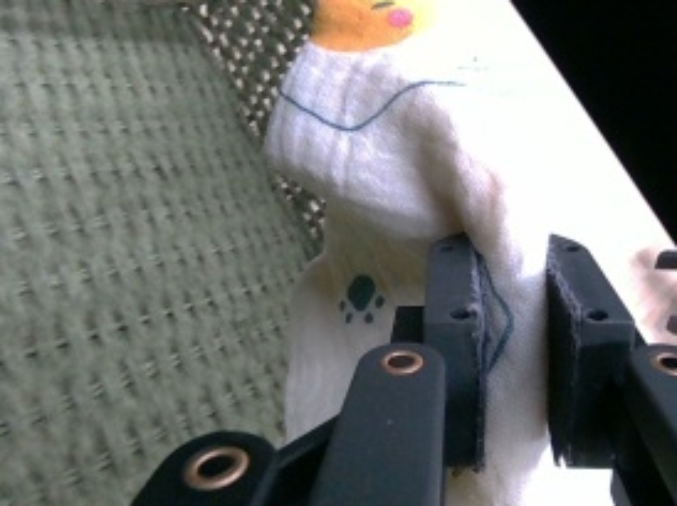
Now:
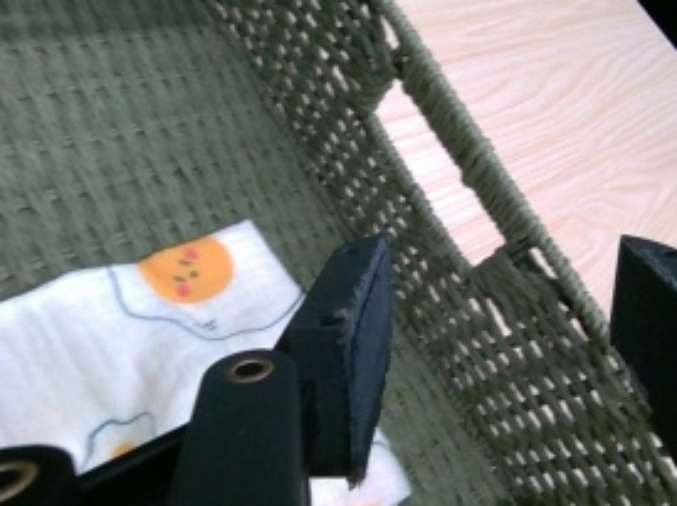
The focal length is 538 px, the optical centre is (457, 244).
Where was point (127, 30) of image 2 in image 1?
[119, 39]
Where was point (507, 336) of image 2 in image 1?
hidden
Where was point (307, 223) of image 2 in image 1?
[271, 229]
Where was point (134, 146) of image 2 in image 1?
[118, 141]
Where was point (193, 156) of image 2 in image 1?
[173, 158]
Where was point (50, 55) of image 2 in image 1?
[46, 50]
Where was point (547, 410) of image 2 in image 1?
hidden
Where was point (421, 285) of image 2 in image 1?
hidden
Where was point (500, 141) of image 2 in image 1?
hidden
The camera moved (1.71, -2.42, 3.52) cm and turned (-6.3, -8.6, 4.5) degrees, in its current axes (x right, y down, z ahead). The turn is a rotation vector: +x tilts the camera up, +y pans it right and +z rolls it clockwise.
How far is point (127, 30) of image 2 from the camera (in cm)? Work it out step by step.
In image 1: (119, 39)
Lens distortion: small
Without the rotation = (119, 39) rotated by (6.3, 8.6, -4.5) degrees = (194, 12)
Parallax in x = 194 - 127 = 67 px
Pixels from centre = 194 - 457 = -263 px
Depth = (focal length * move right - pixels from centre * move ahead) / parallax = (538 * 1.71 - (-263) * 3.52) / 67 = (919.98 - (-925.76)) / 67 = 1845.74 / 67 = 27.5 cm
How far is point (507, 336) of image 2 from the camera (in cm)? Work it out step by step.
In image 1: hidden, so can't triangulate
Estimated depth: about 21.8 cm
